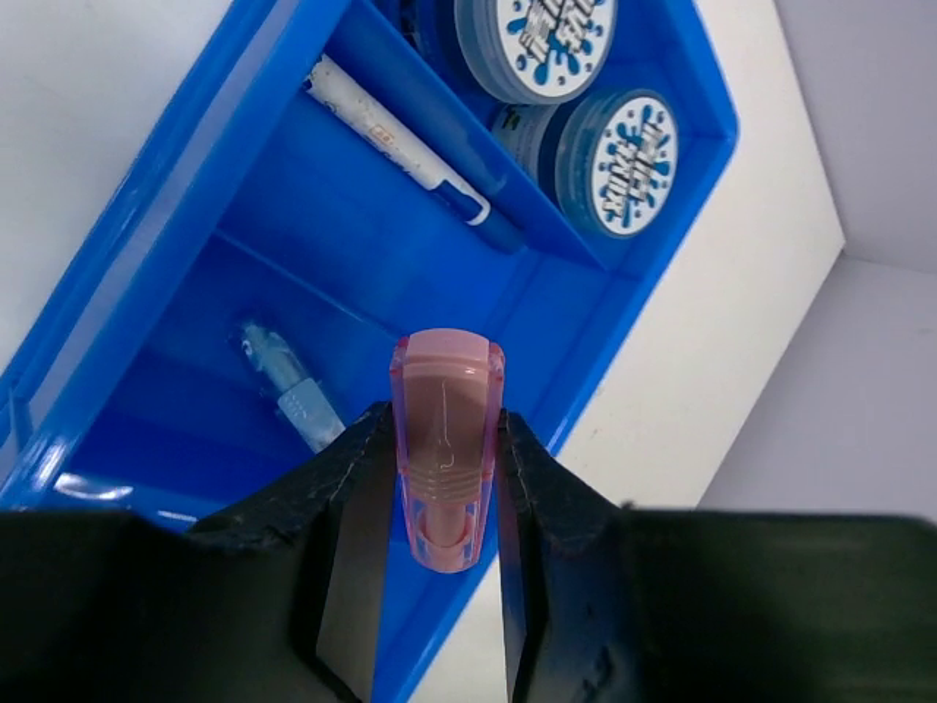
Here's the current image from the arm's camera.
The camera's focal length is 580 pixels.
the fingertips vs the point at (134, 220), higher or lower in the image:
lower
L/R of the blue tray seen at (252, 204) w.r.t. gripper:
left
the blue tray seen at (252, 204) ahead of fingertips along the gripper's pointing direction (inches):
4.2
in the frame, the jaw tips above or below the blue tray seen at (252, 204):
below
